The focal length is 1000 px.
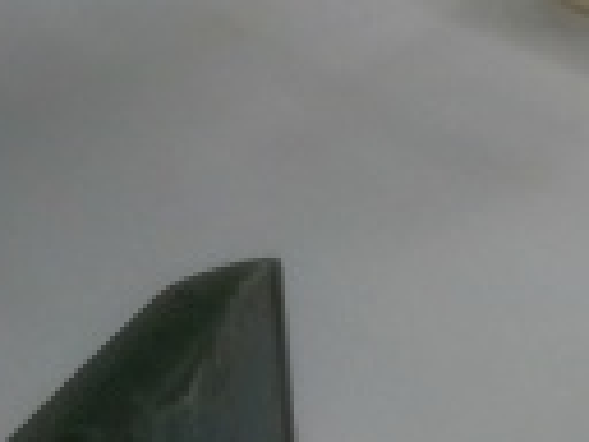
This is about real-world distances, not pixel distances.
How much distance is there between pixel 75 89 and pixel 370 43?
0.116 metres

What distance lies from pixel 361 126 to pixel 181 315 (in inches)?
9.76

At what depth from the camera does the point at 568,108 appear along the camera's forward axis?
30.4 centimetres

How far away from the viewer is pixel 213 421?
0.084 m

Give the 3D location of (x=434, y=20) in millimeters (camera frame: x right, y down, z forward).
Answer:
(52, -74, 369)

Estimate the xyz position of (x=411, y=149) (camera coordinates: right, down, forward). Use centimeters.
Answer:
(3.7, -2.2, 31.5)

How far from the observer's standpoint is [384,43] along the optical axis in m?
0.368

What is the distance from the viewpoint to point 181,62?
0.402m

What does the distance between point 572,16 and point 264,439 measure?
28.4 cm

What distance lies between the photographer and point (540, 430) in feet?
0.716

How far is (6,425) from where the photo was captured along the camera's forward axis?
280 millimetres

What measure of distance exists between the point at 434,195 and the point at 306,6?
0.140 meters

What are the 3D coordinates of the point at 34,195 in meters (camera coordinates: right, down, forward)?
(-0.083, -0.008, 0.363)

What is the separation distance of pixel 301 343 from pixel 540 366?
0.066 metres

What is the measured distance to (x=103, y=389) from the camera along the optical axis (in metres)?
0.078

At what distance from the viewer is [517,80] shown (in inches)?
12.76

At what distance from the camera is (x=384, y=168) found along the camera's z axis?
0.311 metres
